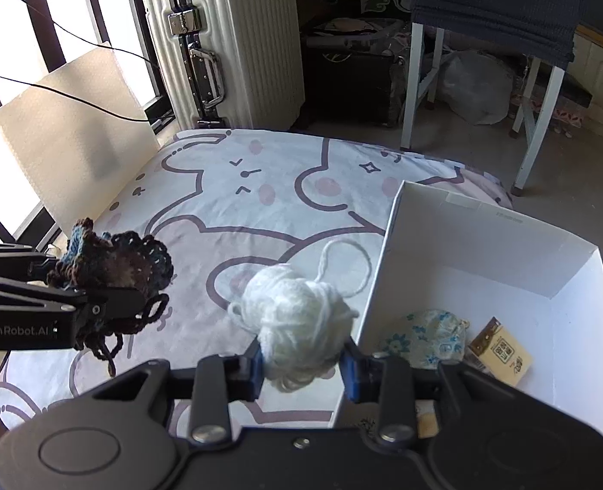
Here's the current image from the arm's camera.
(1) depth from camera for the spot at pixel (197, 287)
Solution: Along the camera's viewing axis, the spot at pixel (197, 287) is 39.0 centimeters out.
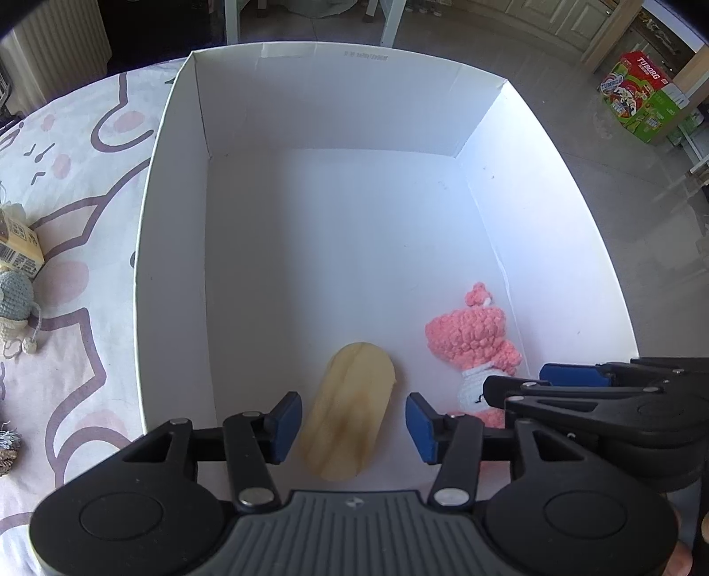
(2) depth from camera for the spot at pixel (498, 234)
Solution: Along the camera's viewing axis, the spot at pixel (498, 234) is 27.5 centimeters out.
